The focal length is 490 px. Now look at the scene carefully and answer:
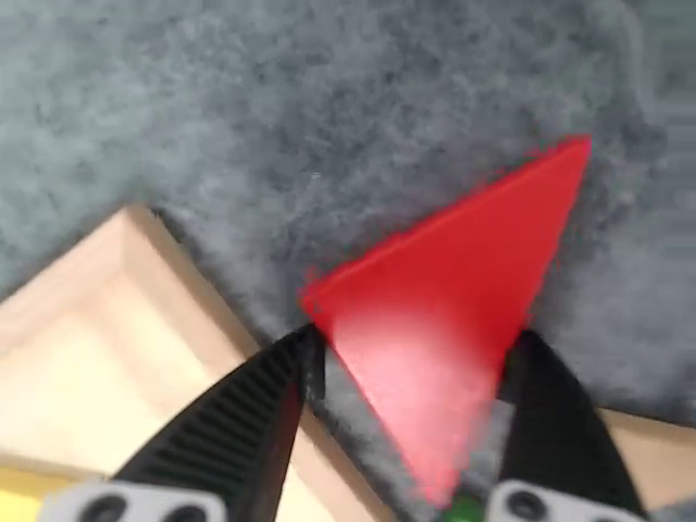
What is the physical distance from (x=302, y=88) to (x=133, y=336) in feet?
0.247

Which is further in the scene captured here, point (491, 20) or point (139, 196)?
point (139, 196)

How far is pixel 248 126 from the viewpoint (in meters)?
0.106

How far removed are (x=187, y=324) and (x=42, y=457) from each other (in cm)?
7.4

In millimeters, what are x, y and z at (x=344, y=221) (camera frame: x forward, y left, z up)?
(111, 3, 9)

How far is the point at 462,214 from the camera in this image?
9.9cm

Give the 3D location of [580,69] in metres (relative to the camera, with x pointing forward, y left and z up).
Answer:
(0.095, -0.043, 0.037)

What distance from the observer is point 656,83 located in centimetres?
9.4

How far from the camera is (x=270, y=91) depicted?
0.103 meters

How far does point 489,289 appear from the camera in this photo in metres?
0.105

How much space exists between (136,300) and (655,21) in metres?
0.127

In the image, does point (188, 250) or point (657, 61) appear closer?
point (657, 61)

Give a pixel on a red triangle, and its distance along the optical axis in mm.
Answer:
(457, 294), 105 mm

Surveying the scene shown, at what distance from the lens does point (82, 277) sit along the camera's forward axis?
0.372 feet

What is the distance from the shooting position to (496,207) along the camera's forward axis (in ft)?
0.321

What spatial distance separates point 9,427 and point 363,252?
0.386 feet

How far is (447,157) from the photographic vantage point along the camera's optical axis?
104 millimetres

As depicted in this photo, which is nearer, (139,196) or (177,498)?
(177,498)
